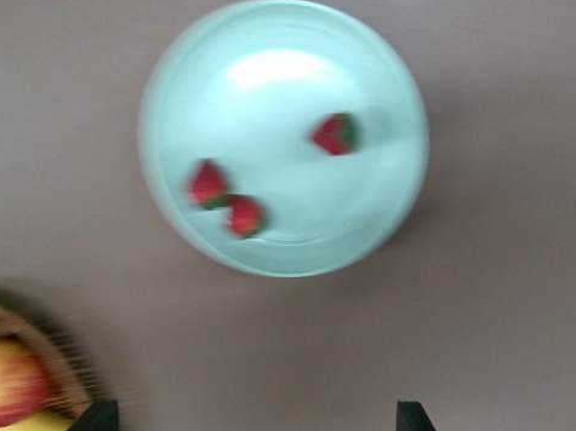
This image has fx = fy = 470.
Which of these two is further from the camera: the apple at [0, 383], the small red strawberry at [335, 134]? The apple
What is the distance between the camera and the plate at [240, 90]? Around 342 mm
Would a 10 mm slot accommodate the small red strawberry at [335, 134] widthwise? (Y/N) N
